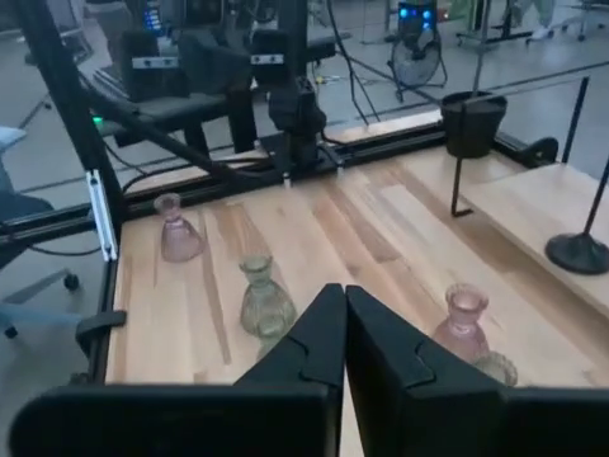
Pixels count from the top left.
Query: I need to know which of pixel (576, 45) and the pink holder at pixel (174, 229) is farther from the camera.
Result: Pixel (576, 45) is farther.
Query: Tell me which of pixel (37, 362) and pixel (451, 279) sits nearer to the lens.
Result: pixel (451, 279)
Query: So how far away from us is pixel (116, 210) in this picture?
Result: Maybe 73.2 cm.
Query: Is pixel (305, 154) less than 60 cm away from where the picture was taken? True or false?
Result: false
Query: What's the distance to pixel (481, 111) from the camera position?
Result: About 75.4 cm from the camera.
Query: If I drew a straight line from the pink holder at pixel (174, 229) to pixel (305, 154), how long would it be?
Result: Just about 29.8 cm.
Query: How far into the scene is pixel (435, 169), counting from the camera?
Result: Estimated at 78.8 cm.
